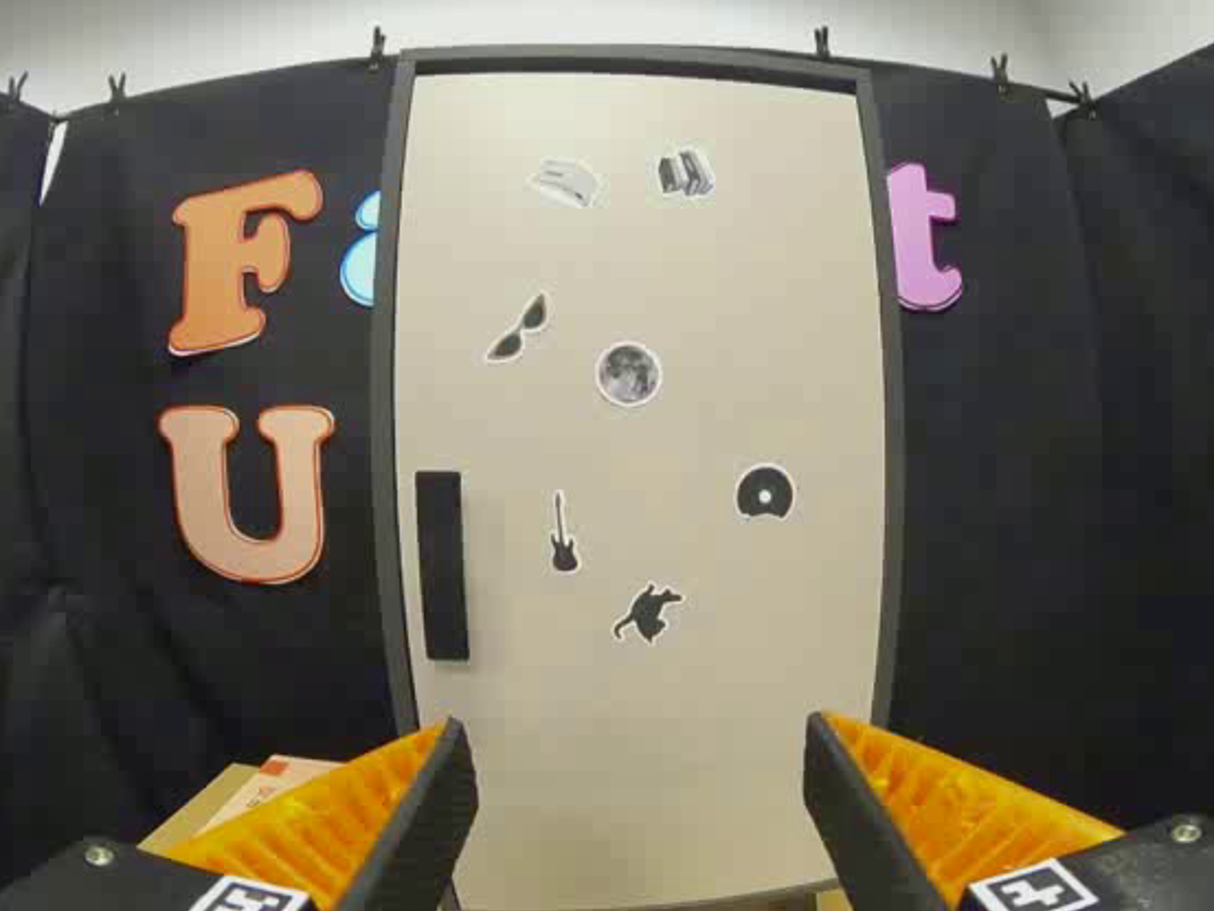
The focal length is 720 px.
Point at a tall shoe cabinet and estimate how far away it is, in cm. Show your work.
Position in the image: (644, 490)
Endpoints: (409, 493), (889, 479)
Span in pixels = √((889 − 409)² + (493 − 479)²) = 480 px
Actual span ≈ 32.7 cm
Depth = focal length × actual span / span in pixels = 720 × 32.7 / 480 = 49.1 cm
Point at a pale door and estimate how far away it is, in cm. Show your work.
Position in the image: (721, 710)
Endpoints: (416, 491), (887, 491)
Span in pixels = 887 − 416 = 471 px
Actual span ≈ 32.2 cm
Depth = focal length × actual span / span in pixels = 720 × 32.2 / 471 = 49.2 cm
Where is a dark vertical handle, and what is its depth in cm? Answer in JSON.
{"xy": [442, 565], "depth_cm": 44.6}
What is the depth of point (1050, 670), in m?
1.081
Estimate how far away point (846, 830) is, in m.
0.109
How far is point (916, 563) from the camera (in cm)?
110.0
